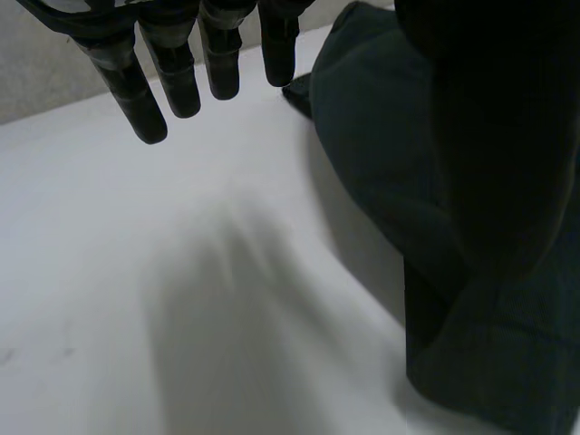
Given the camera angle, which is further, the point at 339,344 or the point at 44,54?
the point at 44,54

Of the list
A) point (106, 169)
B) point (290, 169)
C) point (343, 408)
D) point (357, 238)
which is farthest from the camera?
point (106, 169)

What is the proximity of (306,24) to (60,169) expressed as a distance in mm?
595

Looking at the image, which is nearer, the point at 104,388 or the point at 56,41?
the point at 104,388

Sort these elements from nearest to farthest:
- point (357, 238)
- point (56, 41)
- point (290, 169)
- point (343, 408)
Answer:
1. point (343, 408)
2. point (357, 238)
3. point (290, 169)
4. point (56, 41)

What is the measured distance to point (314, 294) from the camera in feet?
0.677

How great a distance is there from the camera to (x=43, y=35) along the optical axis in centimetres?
58.2

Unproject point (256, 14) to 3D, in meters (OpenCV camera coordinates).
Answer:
(-0.068, -0.416, 0.711)

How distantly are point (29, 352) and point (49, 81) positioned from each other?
1.915ft

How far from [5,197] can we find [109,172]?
114mm

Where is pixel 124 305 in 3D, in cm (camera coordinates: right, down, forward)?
(-10.6, 5.5, 22.6)

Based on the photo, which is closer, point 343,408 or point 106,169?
point 343,408

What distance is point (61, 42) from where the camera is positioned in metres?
0.596

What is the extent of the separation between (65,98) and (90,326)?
1.915 ft

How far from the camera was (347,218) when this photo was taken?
254mm

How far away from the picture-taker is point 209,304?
0.216m

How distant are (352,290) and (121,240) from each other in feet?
0.612

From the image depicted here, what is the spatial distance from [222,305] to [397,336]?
10.1 centimetres

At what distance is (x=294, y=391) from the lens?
166 mm

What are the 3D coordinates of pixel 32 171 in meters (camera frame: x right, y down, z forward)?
(-0.309, -0.058, 0.421)

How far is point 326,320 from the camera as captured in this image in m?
0.192

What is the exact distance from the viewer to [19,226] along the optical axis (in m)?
0.325

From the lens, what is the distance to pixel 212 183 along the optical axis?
32.4 cm
